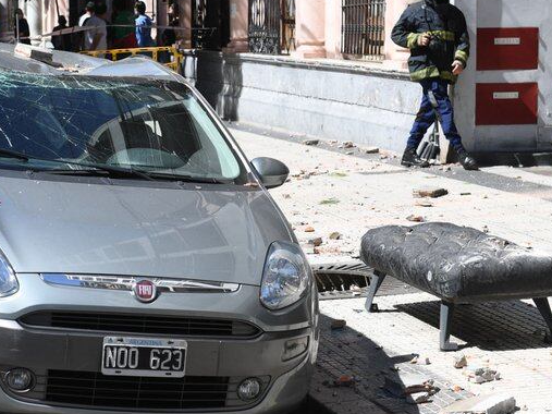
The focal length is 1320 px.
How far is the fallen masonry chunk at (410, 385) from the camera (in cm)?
590.6
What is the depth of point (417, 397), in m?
5.79
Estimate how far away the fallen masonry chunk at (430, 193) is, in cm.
1214.1
